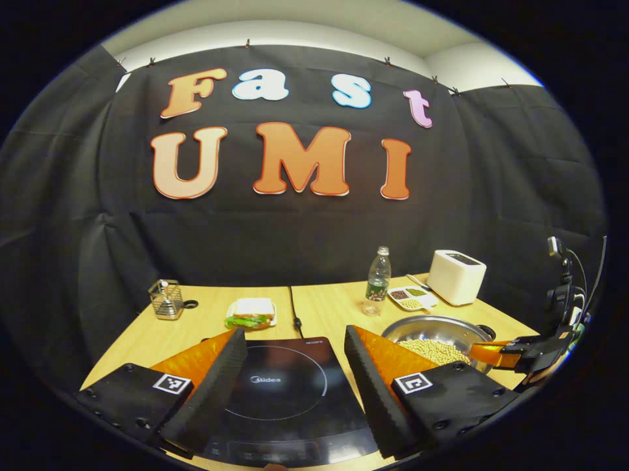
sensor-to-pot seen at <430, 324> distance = 42.3 centimetres.
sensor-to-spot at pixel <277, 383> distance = 26.0 centimetres.
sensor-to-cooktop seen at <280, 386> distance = 25.1 centimetres.
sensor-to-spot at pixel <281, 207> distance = 77.9 centimetres.
